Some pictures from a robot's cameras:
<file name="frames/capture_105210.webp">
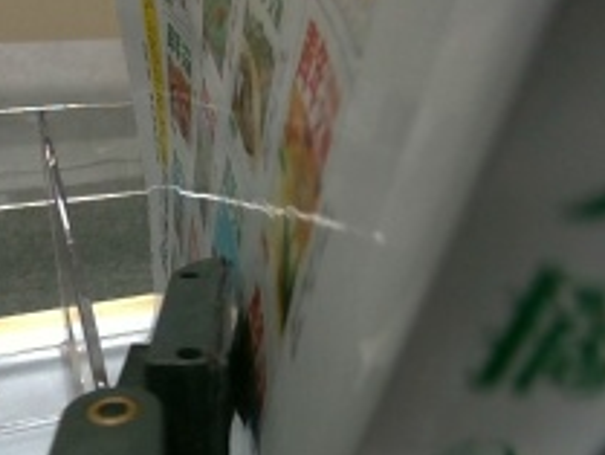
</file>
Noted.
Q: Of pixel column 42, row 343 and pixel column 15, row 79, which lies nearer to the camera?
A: Pixel column 42, row 343
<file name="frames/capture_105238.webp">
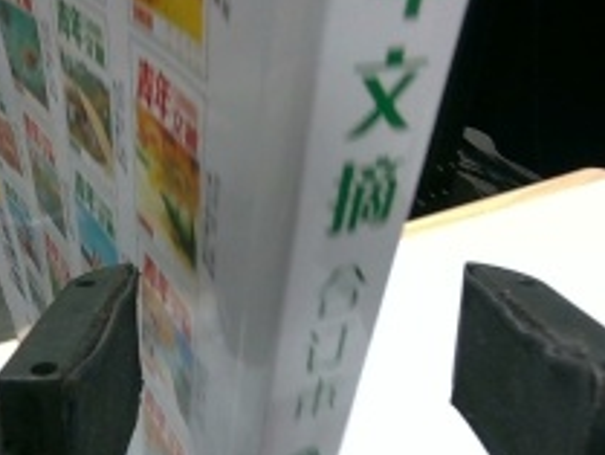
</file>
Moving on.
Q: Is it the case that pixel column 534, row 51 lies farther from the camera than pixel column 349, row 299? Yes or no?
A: Yes
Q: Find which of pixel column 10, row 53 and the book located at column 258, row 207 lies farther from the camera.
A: Pixel column 10, row 53
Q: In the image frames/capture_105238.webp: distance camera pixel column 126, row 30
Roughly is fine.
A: Approximately 0.1 metres
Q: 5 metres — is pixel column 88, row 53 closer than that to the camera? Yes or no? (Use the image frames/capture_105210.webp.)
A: Yes
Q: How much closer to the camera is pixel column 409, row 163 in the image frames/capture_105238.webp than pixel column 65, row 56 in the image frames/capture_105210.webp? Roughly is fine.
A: 2.0 metres
